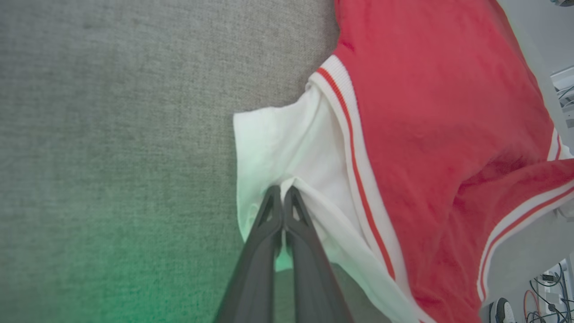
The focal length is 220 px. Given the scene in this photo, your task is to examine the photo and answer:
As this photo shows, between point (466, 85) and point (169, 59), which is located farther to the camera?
point (466, 85)

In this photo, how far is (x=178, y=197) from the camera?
88 mm

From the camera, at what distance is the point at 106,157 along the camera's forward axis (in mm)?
78

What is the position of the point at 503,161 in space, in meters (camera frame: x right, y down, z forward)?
(0.177, -0.008, 0.173)

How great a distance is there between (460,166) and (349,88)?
103 mm

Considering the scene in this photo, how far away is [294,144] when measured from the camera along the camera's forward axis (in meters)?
0.106

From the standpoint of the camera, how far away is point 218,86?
0.095 meters

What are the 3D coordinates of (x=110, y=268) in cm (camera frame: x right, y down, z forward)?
(-6.5, 3.6, 7.8)

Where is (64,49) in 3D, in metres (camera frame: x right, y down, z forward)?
(-0.080, -0.044, 0.074)

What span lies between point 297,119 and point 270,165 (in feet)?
0.089

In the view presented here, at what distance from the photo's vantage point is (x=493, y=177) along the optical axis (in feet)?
0.563

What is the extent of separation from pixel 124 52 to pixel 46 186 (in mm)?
56

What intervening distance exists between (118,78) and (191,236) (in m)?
0.067

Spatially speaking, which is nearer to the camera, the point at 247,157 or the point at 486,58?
the point at 247,157

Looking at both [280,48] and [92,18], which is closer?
[92,18]

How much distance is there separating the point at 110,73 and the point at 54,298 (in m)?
0.083

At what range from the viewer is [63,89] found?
7.4 cm

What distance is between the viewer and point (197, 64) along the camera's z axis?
0.304 ft

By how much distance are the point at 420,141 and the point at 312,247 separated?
115 mm

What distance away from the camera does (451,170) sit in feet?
0.480

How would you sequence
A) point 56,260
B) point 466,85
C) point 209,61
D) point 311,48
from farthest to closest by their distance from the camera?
point 466,85 → point 311,48 → point 209,61 → point 56,260

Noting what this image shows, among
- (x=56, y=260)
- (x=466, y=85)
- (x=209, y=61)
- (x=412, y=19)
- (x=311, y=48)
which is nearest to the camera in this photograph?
(x=56, y=260)

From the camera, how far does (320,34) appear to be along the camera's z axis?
0.121 m
